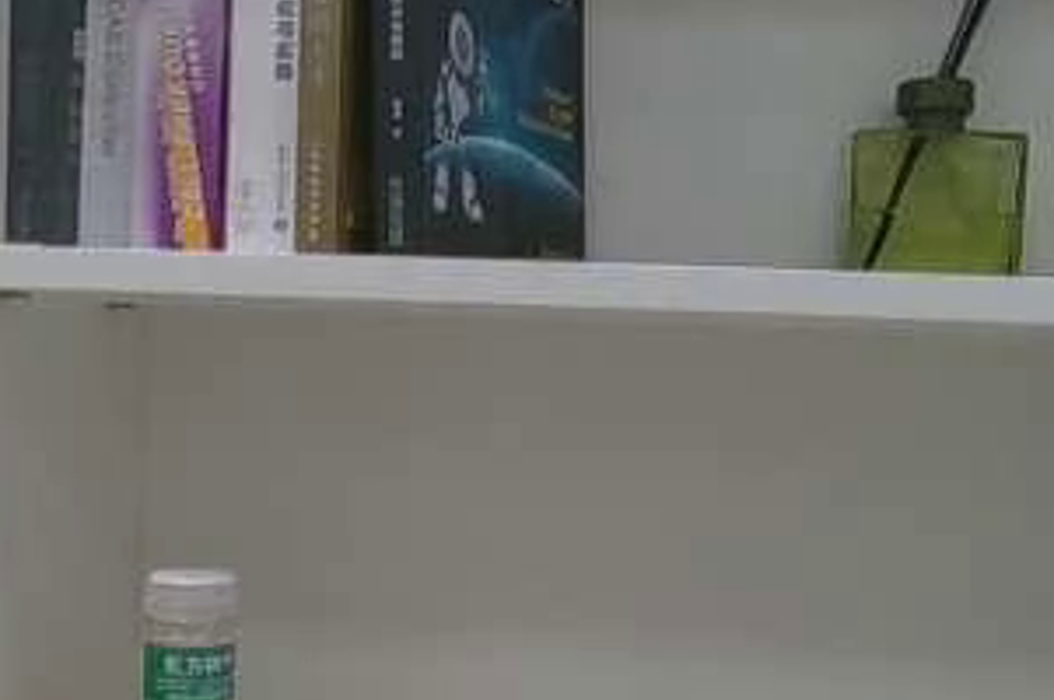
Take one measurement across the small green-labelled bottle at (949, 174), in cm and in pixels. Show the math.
Real size ≈ 9.0 cm
Opposite edges: (848, 169), (1023, 179)
Size in the image = √((1023 - 848)² + (179 - 169)²) = 175 px
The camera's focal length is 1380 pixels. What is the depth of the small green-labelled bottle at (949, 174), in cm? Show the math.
Depth = focal length · real size / size in the image = 1380 · 9.0 / 175 = 71.0 cm
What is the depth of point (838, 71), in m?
0.77
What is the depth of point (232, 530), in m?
0.82
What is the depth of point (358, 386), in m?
0.81
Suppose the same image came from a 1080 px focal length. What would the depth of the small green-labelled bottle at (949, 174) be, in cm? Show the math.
Depth = focal length · real size / size in the image = 1080 · 9.0 / 175 = 55.5 cm
